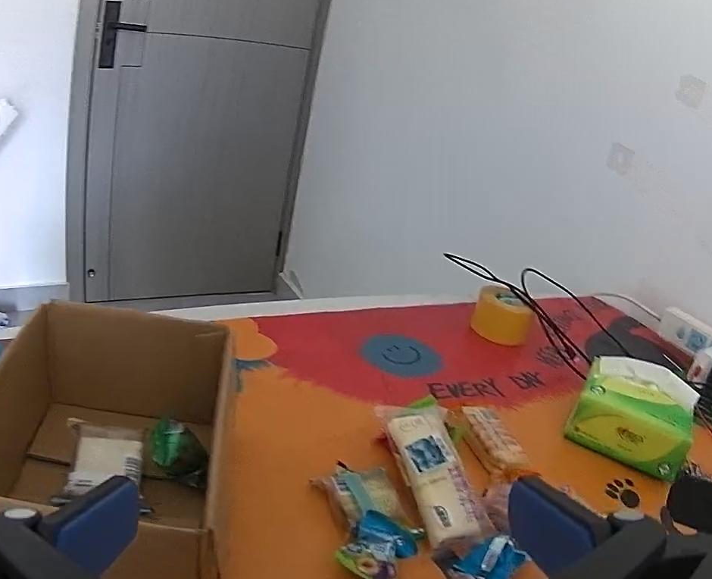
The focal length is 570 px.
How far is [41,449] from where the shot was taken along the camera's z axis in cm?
36.8

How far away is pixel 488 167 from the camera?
1302 millimetres

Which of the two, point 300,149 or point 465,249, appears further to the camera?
point 300,149

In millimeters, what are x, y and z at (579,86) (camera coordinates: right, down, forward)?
(462, -427, 1050)

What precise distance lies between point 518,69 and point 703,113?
477 mm

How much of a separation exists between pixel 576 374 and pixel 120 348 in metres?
0.554

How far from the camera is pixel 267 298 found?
2.328m

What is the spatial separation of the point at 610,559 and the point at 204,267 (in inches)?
86.92

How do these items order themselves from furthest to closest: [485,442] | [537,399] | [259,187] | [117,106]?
1. [259,187]
2. [117,106]
3. [537,399]
4. [485,442]

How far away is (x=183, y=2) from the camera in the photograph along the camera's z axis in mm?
1685

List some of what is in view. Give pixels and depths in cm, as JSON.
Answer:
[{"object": "grey door", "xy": [211, 67], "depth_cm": 184.4}, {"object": "pale packet", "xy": [103, 458], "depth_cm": 35.0}, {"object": "brightly printed table mat", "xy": [302, 401], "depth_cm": 52.6}]

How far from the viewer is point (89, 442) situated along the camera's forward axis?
36.2 cm

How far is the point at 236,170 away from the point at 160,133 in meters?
0.335

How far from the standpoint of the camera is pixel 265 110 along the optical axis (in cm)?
201.9

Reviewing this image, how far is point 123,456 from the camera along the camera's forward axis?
0.357 m

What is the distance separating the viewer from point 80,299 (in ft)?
6.440

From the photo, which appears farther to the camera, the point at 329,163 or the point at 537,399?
the point at 329,163

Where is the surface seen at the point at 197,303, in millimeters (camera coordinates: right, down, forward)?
(-624, 49, 2167)
